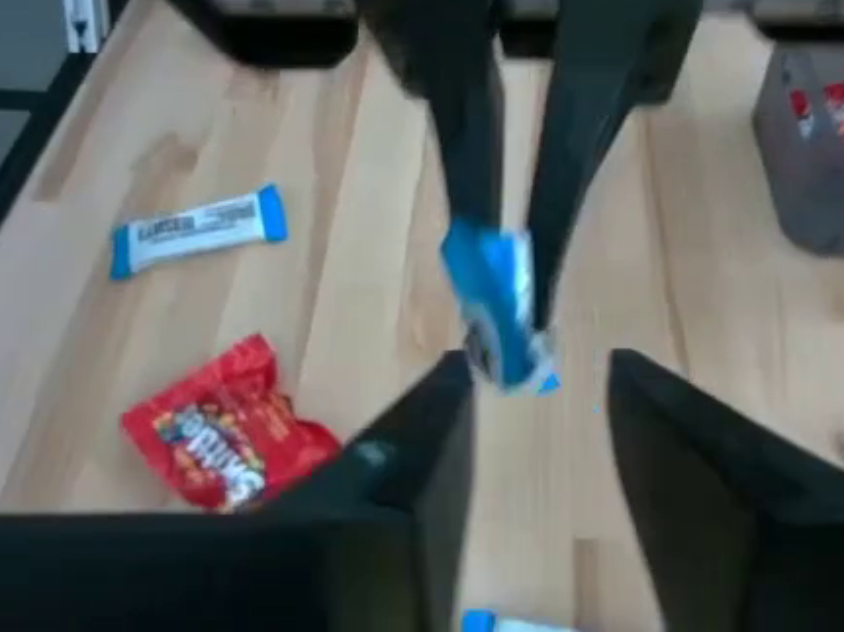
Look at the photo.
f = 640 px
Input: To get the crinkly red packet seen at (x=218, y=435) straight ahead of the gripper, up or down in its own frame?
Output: down
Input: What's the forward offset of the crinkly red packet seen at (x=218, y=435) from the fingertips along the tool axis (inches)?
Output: 5.5
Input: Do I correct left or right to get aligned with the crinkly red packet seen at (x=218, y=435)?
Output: left
